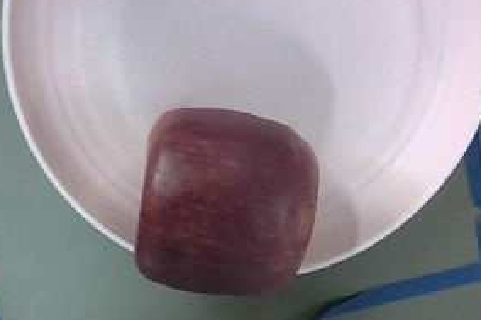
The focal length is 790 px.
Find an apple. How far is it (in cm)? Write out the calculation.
Pixel: (229, 200)
Edges: (217, 292), (239, 113)
Size in the image = sqrt((239 - 217)^2 + (292 - 113)^2) = 180 px
Physical size ≈ 7.0 cm
Distance from the camera = focal length * physical size / size in the image = 790 * 7.0 / 180 = 30.7 cm
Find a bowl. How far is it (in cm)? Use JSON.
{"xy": [326, 5], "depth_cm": 33.2}
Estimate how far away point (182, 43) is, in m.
0.34
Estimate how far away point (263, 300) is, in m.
0.39
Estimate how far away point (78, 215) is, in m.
0.37
